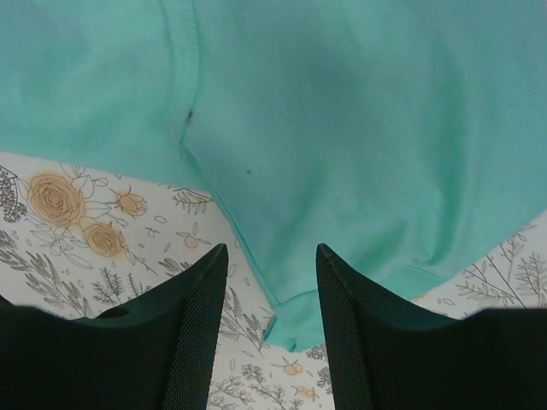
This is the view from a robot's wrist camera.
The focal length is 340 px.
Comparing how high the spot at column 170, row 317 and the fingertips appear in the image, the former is lower.
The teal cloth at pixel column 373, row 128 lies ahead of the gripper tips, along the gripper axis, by 6.4 centimeters.
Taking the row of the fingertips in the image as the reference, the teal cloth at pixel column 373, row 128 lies above it.
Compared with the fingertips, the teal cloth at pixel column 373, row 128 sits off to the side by 5.3 centimeters right.
